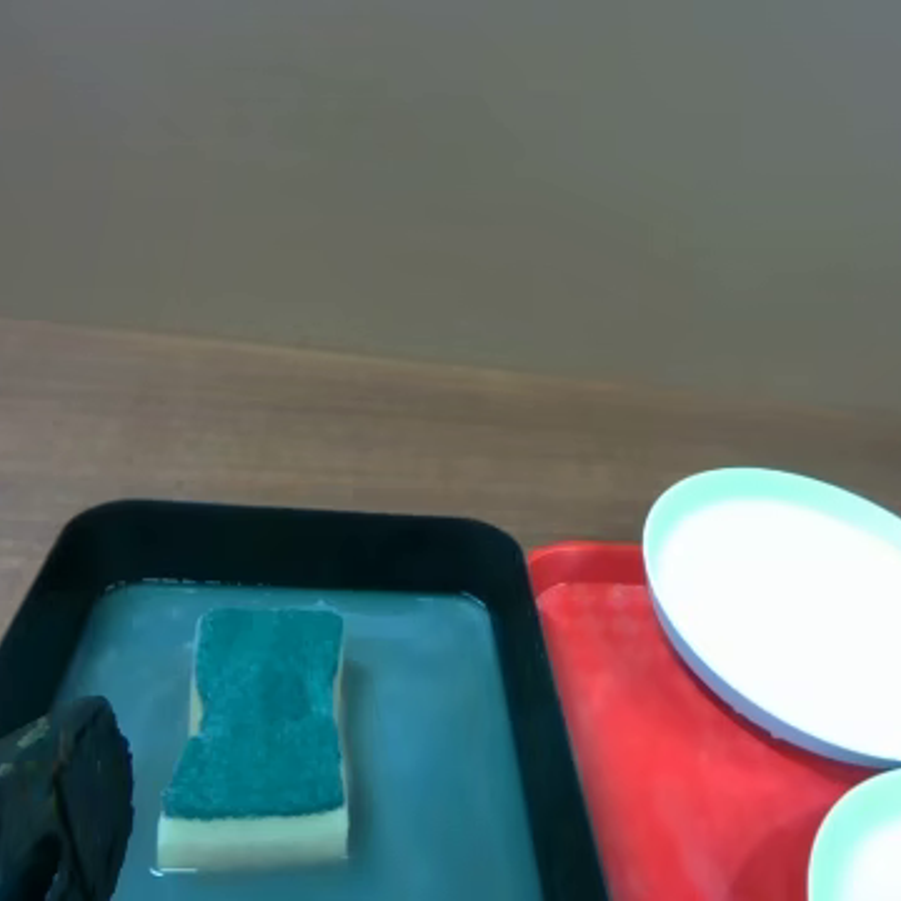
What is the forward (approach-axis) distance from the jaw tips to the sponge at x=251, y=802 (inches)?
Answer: Roughly 3.9 inches.
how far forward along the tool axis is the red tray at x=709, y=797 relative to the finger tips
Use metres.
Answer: Around 0.149 metres to go.
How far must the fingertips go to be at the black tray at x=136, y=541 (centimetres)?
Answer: Approximately 29.9 centimetres.
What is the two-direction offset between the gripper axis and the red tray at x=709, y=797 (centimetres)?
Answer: In the gripper's frame, pointing the fingers straight at the red tray at x=709, y=797 calls for a shift of 6.7 centimetres to the right and 18.2 centimetres down.
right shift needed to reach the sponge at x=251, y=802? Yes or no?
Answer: no
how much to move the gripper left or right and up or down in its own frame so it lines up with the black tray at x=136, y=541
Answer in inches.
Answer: The gripper should go 6.6 inches to the left and 4.4 inches down.
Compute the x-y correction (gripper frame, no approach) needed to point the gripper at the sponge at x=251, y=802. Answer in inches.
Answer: The in-plane displacement from the gripper axis to the sponge at x=251, y=802 amounts to 3.3 inches to the left and 5.1 inches down.
